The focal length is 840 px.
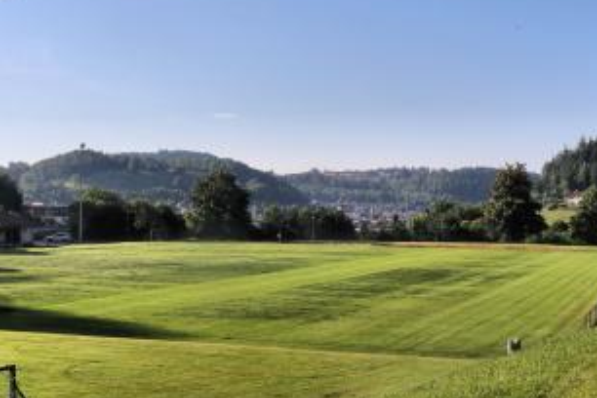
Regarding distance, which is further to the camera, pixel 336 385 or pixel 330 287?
pixel 330 287

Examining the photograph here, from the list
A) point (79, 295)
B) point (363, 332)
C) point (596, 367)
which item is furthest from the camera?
point (79, 295)

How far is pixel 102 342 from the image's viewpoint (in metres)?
29.8

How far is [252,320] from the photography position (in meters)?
38.7

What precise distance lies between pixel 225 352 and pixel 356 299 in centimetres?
2079

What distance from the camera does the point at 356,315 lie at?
4113 cm

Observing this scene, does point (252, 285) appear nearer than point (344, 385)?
No

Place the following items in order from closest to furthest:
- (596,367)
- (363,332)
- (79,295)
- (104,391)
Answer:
1. (596,367)
2. (104,391)
3. (363,332)
4. (79,295)

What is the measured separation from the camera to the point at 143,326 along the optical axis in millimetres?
36665

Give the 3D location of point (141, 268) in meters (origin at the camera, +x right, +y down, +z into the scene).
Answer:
(-13.25, 5.83, 69.98)

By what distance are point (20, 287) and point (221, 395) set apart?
3421 centimetres

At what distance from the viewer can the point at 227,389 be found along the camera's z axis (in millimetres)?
21677

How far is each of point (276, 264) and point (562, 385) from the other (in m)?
62.7

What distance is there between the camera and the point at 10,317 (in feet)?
126

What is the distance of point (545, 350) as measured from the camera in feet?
72.3

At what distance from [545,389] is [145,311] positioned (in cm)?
2999

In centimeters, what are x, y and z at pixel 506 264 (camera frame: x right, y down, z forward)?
(1912, 618, 8045)

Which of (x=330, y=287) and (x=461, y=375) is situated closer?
(x=461, y=375)

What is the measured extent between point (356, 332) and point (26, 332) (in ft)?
45.0

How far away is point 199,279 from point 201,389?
126 feet

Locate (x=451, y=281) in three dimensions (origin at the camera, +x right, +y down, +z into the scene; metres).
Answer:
(10.69, 5.91, 60.53)

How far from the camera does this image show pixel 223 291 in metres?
51.2

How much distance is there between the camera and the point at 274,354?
1099 inches
